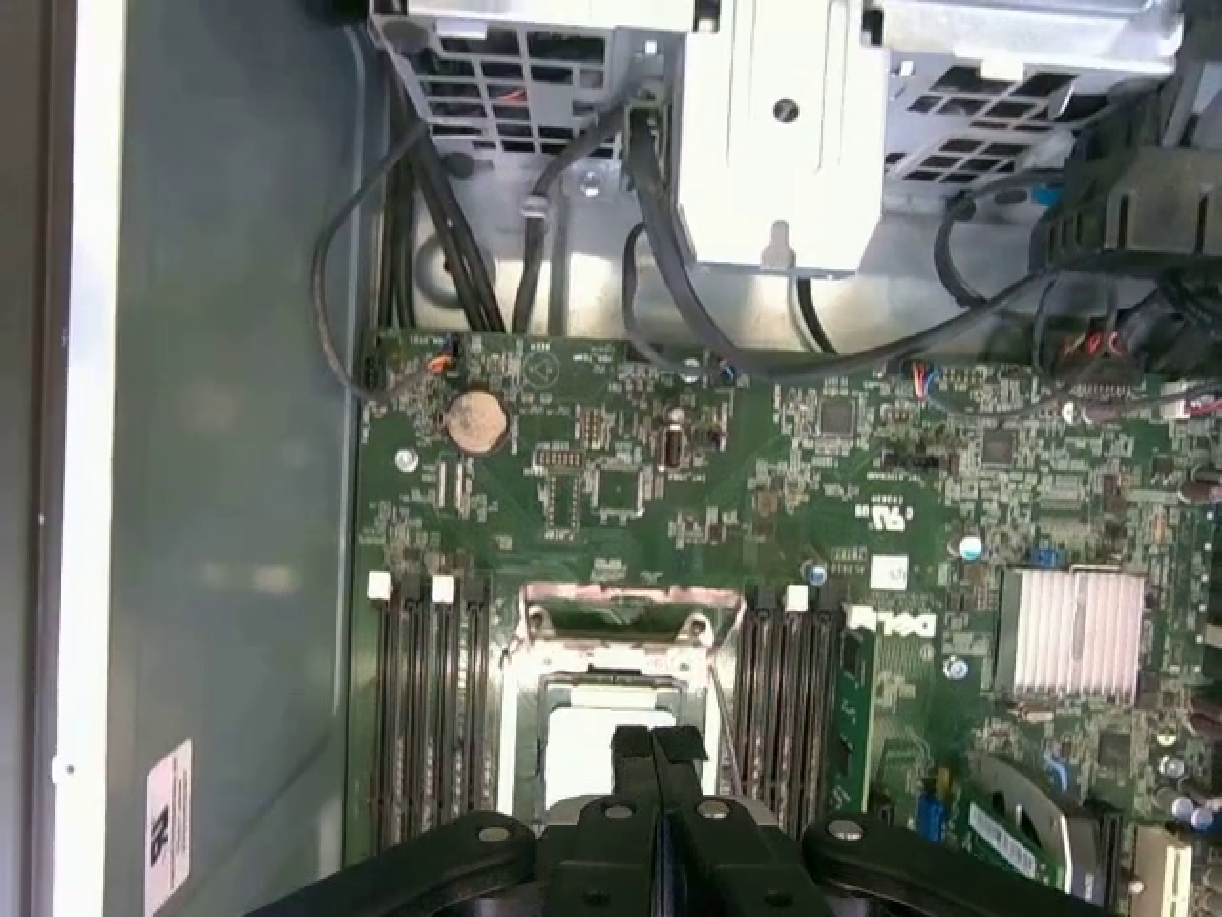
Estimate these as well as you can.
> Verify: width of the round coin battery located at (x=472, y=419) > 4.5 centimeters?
no
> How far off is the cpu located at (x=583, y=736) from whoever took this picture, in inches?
10.2 inches from the camera.
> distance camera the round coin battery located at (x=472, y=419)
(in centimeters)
About 25.5 centimeters from the camera.
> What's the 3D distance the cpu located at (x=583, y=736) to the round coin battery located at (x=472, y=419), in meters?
Around 0.114 meters.
